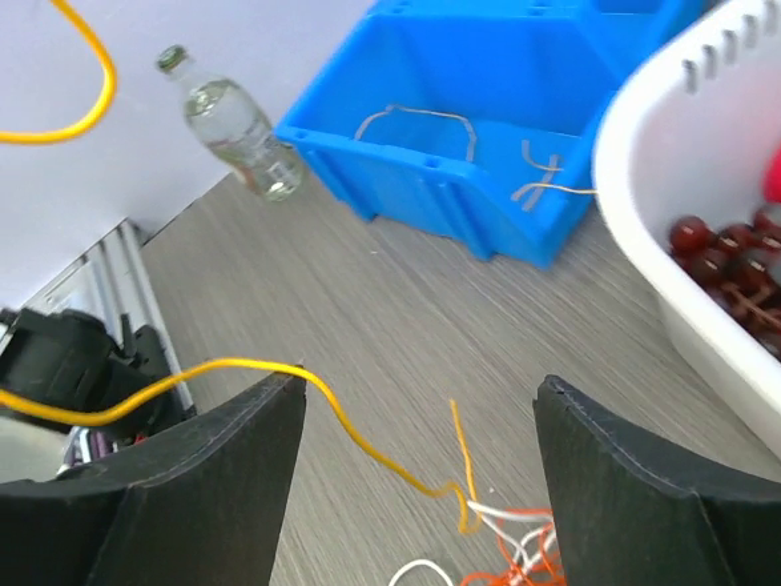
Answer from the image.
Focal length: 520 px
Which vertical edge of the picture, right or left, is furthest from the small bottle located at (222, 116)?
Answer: right
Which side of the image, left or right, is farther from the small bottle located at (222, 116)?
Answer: right
